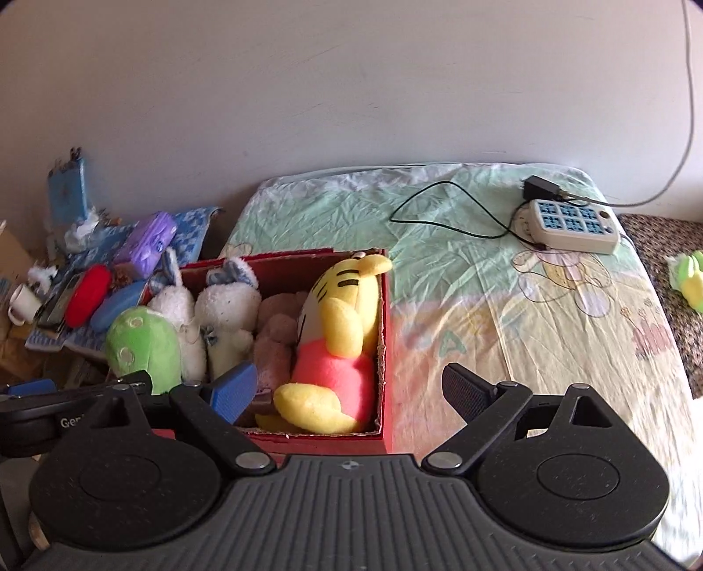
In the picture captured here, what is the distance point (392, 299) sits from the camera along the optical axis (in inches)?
17.93

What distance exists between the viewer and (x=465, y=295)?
0.439 meters

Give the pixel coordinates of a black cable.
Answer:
[448,211]

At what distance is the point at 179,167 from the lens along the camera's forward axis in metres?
0.728

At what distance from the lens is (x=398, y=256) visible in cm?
50.8

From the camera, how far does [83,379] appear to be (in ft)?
3.282

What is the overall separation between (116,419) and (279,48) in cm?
67.2

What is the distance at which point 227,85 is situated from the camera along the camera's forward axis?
0.570 m

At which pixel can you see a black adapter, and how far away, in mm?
(541, 187), 512 mm

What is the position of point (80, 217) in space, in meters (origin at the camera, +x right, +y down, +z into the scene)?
(-0.824, -0.208, 0.721)

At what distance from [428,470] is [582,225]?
554 millimetres

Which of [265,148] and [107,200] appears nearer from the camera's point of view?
[265,148]

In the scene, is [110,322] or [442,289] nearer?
[442,289]

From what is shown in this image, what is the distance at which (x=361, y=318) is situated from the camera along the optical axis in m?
0.262

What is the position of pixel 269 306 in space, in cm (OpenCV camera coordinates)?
(-9.0, 2.2, 34.7)

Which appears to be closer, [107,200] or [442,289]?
[442,289]

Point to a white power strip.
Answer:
(571,226)

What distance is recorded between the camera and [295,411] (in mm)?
211

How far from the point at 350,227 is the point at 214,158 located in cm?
41.9

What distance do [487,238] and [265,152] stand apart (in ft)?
1.698
